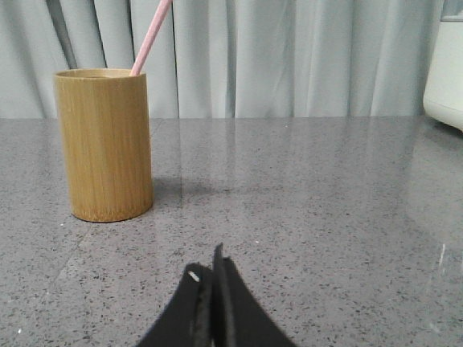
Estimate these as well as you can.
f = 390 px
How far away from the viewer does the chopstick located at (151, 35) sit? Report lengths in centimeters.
32.8 cm

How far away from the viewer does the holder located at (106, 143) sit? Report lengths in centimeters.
33.7 cm

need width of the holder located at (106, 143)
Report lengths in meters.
0.075 m

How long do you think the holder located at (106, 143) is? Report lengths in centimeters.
14.8 cm

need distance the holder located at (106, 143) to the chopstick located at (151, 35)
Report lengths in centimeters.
9.7 cm

